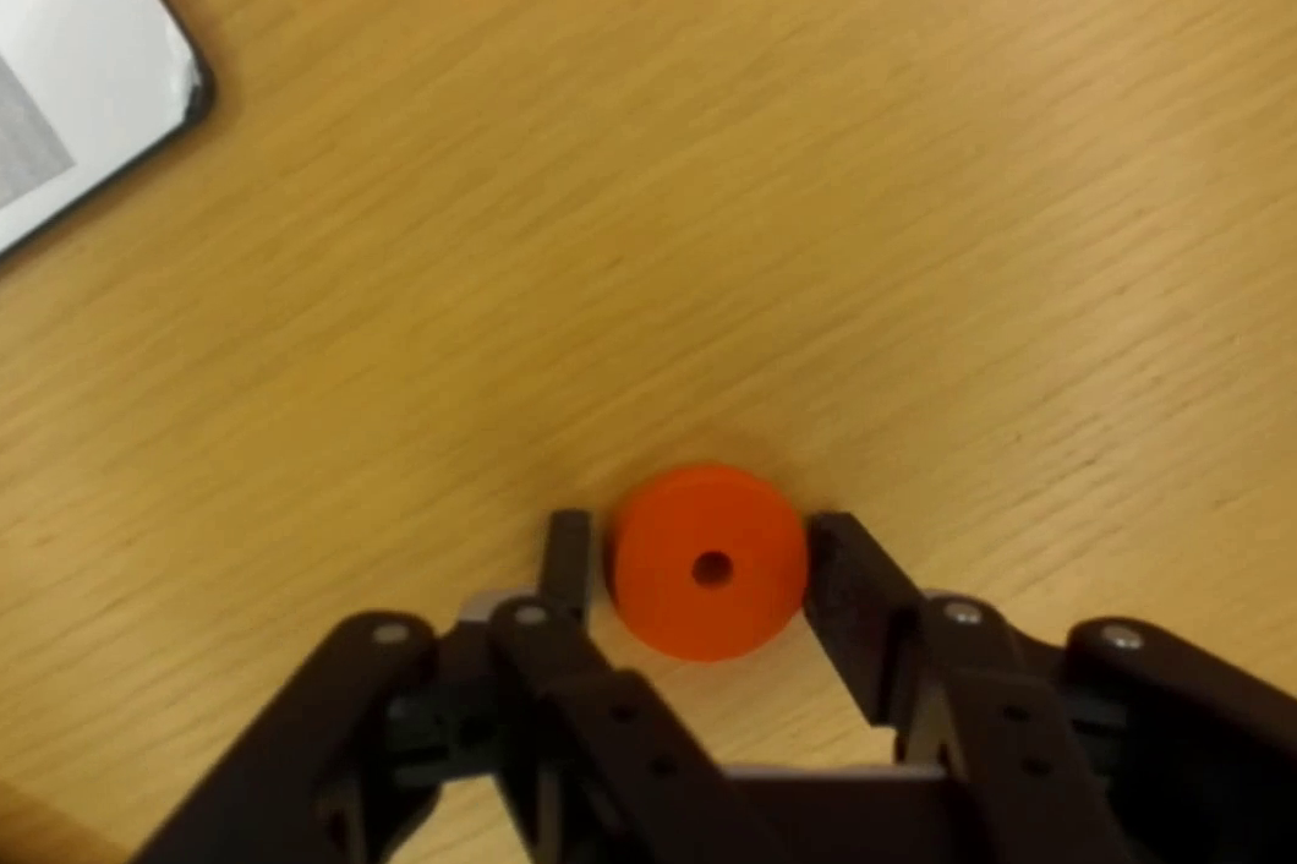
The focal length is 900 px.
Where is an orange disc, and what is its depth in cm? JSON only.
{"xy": [705, 540], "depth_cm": 15.2}
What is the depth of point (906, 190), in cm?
14.9
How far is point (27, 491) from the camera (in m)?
0.158
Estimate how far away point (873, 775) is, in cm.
9.7
